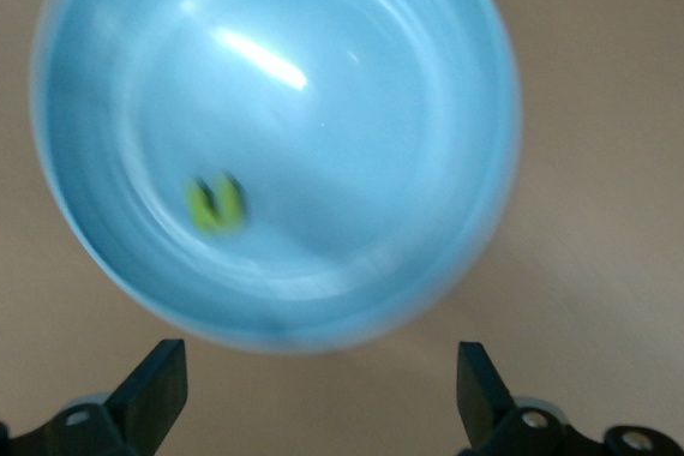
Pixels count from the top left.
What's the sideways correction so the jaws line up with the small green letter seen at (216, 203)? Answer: Looks like 5.3cm to the left.
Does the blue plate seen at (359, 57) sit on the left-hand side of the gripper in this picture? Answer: No.
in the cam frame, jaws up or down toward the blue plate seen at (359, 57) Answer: Up, in the camera frame.
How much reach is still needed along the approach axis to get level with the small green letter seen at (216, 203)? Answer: Approximately 5.9cm.
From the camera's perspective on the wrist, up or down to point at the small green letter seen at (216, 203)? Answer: Shift up, then it points at the small green letter seen at (216, 203).
